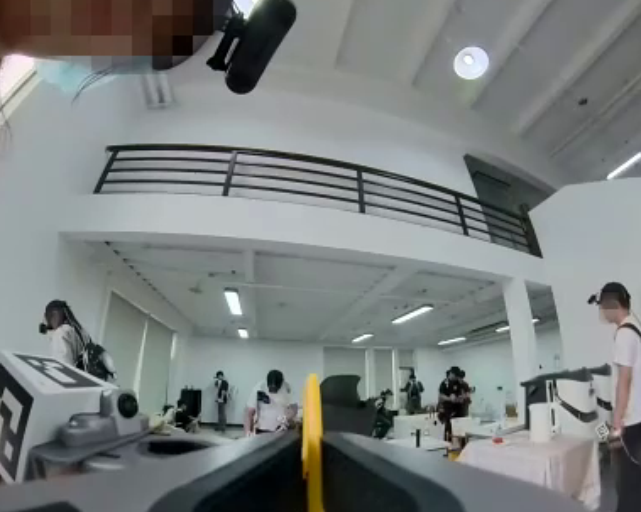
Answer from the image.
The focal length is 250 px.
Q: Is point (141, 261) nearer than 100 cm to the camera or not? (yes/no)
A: no
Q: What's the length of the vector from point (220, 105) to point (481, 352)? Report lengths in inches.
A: Roughly 275.3 in.
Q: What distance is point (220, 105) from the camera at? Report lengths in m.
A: It's 3.278 m away.
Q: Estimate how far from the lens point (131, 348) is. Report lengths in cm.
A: Close to 378.0 cm.
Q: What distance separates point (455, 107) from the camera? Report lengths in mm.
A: Depth: 4448 mm.
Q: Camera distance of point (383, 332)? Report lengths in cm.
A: About 530.1 cm.
